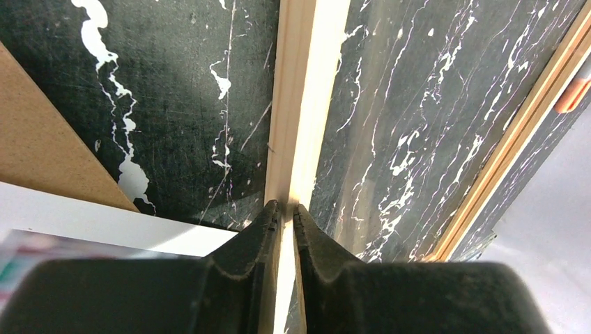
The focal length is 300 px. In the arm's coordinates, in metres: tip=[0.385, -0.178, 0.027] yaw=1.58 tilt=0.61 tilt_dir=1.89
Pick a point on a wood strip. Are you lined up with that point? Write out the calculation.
Wood strip: at (571, 53)
Spot straight below the gripper: (271, 189)
Gap right in the image ≈ 0.341 m
Gap up in the image ≈ 0.009 m
Image right, in the arm's axes = (cos(yaw), sin(yaw)) = (cos(1.58), sin(1.58)) = (-0.009, 1.000)
Image up, in the arm's axes = (-sin(yaw), cos(yaw)) = (-1.000, -0.009)
Move = gap right · image right + gap up · image up = 0.341 · (-0.009, 1.000) + 0.009 · (-1.000, -0.009) = (-0.012, 0.341) m
Goal = tip + move = (0.385, -0.178) + (-0.012, 0.341) = (0.373, 0.163) m
Distance to move = √((-0.012)² + 0.341²) = 0.341 m
Lined up (within 0.02 m)? 0.341 ≥ 0.02, so no
